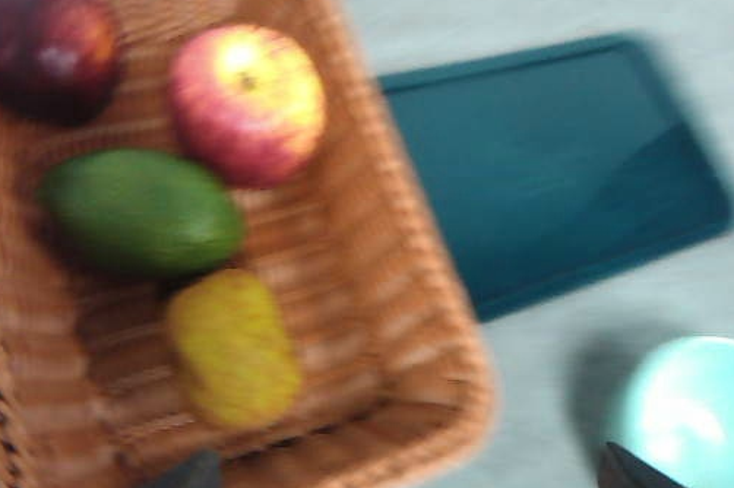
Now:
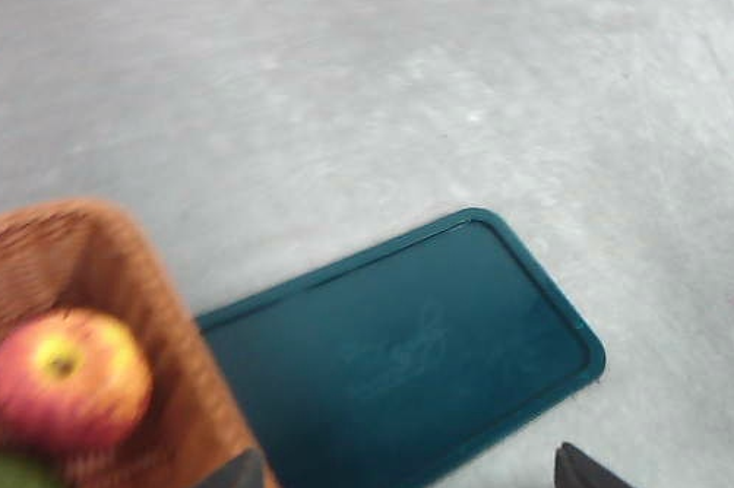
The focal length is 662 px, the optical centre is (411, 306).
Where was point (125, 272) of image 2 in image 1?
[302, 5]
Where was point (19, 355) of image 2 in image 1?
[207, 56]
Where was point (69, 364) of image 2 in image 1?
[256, 77]
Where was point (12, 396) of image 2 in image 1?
[198, 97]
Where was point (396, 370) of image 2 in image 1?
[538, 180]
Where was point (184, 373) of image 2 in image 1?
[358, 119]
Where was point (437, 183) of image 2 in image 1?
[594, 2]
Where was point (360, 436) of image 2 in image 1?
[498, 235]
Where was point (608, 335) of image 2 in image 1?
out of view
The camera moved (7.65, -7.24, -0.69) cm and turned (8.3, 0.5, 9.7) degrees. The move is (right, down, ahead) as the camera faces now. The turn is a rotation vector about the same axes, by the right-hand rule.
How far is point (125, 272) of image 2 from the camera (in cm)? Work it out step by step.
Same point in image 1: (302, 5)
Lens distortion: small
Corrected for the turn = (302, 5) rotated by (-8.3, -0.5, -9.7) degrees = (263, 135)
Parallax in x = 263 - 125 = 138 px
Pixels from centre = 263 - 411 = -148 px
Depth = (focal length × move right - pixels from centre × move ahead) / parallax = (662 × 7.65 - (-148) × (-0.69)) / 138 = (5064.3 - 102.12) / 138 = 4962.18 / 138 = 36.0 cm
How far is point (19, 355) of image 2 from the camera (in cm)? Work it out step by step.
Same point in image 1: (207, 56)
Lens distortion: small
Corrected for the turn = (207, 56) rotated by (-8.3, -0.5, -9.7) degrees = (179, 196)
Parallax in x = 179 - 19 = 160 px
Pixels from centre = 179 - 411 = -232 px
Depth = (focal length × move right - pixels from centre × move ahead) / parallax = (662 × 7.65 - (-232) × (-0.69)) / 160 = (5064.3 - 160.08) / 160 = 4904.22 / 160 = 30.7 cm
